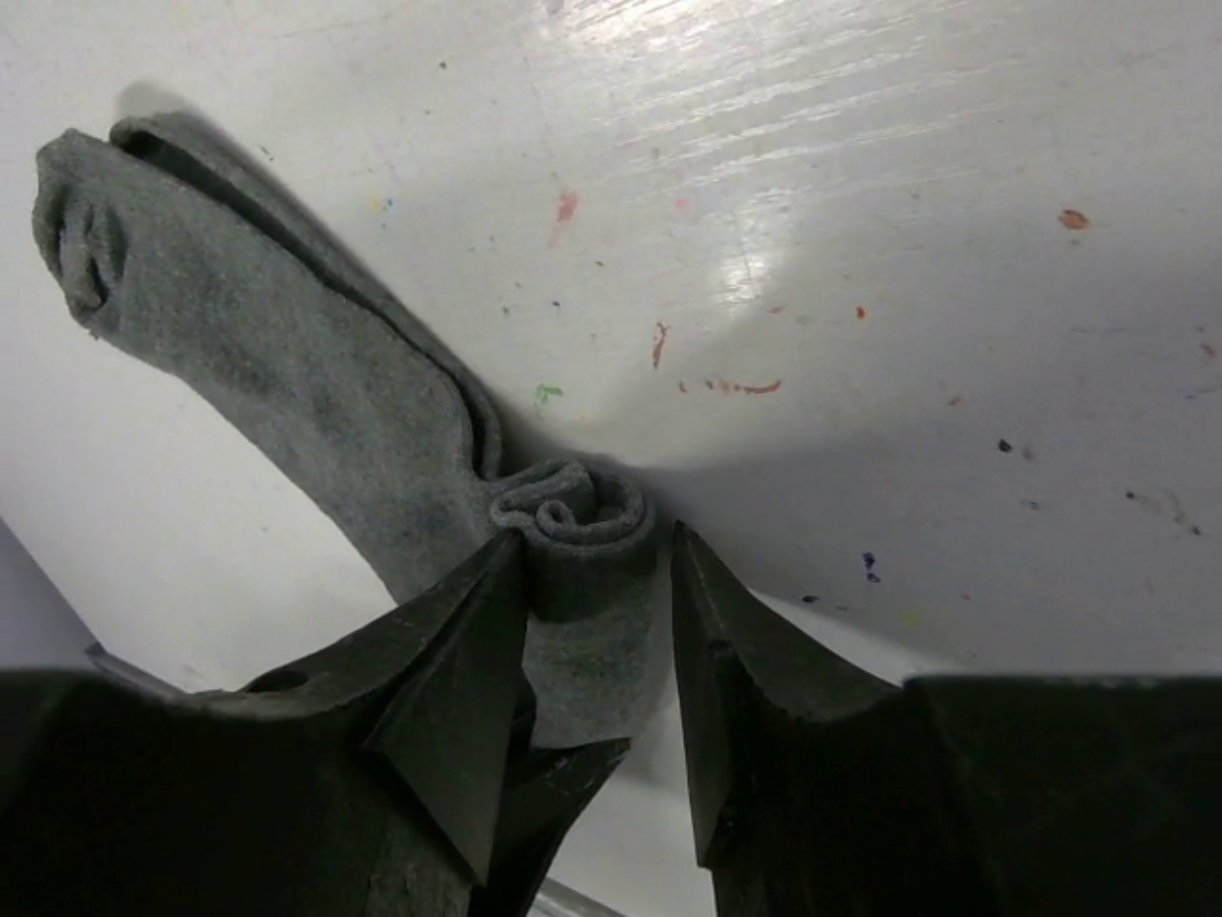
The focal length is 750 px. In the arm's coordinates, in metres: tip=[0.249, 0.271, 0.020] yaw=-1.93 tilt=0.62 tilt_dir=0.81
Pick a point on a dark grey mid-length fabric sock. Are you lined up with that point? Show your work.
Dark grey mid-length fabric sock: pixel (180, 256)
Going straight down, the gripper lands at: (599, 547)
Error right in the picture ≈ -0.115 m
Error up in the picture ≈ 0.038 m
Picture right, in the arm's axes = (cos(yaw), sin(yaw)) = (cos(-1.93), sin(-1.93)) = (-0.352, -0.936)
Picture up, in the arm's axes = (-sin(yaw), cos(yaw)) = (0.936, -0.352)
Move = error right · picture right + error up · picture up = -0.115 · (-0.352, -0.936) + 0.038 · (0.936, -0.352) = (0.076, 0.094) m
New position = tip + move = (0.249, 0.271) + (0.076, 0.094) = (0.325, 0.365) m
Length of the move = √(0.076² + 0.094²) = 0.121 m
Lined up (within 0.02 m)? 0.121 ≥ 0.02, so no
